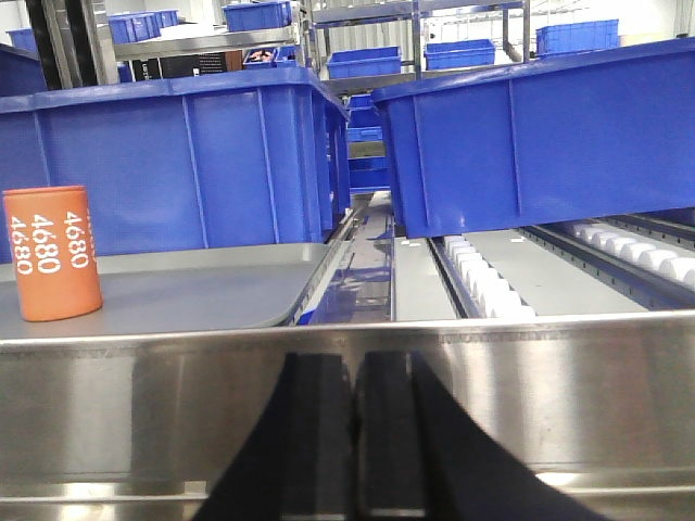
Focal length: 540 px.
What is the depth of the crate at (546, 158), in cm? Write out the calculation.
Physical size ≈ 16.9 cm
Edge pixels: (532, 63), (555, 220)
Size in the image = sqrt((555 - 532)^2 + (220 - 63)^2) = 159 px
Distance from the camera = focal length * physical size / size in the image = 540 * 16.9 / 159 = 57.4 cm
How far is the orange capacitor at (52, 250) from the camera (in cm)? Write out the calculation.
Physical size ≈ 8.4 cm
Edge pixels: (43, 188), (62, 318)
Size in the image = sqrt((62 - 43)^2 + (318 - 188)^2) = 131 px
Distance from the camera = focal length * physical size / size in the image = 540 * 8.4 / 131 = 34.6 cm
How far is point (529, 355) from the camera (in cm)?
21.7
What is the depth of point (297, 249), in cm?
48.6
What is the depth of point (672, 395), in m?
0.212
